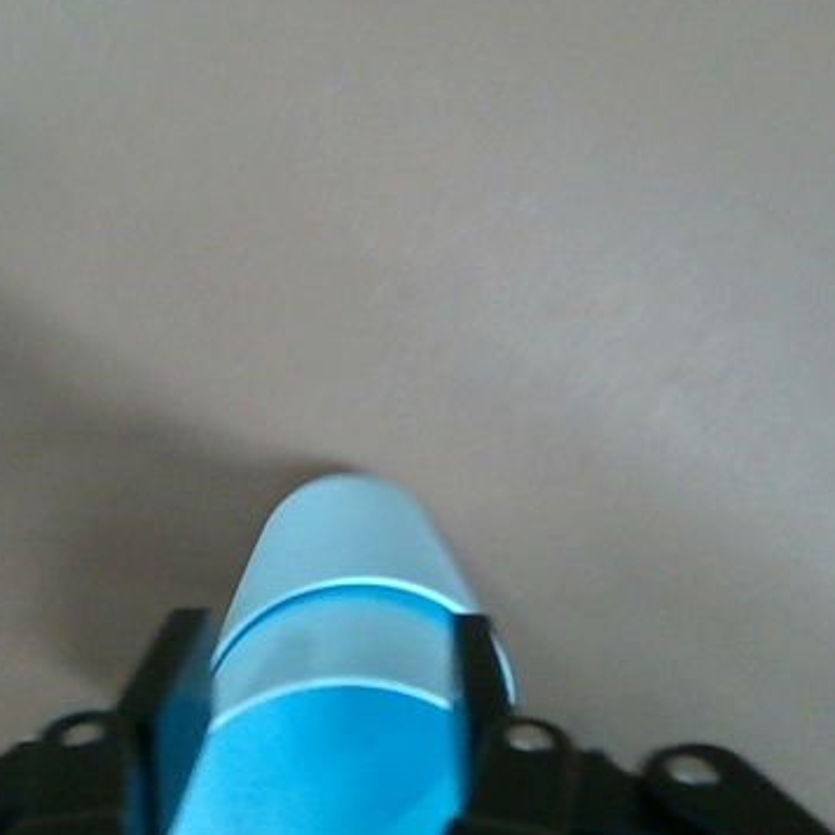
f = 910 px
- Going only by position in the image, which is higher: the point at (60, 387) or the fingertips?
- The point at (60, 387).
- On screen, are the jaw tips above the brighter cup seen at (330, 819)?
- Yes.
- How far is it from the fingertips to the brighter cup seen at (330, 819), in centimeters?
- Approximately 2.3 cm.
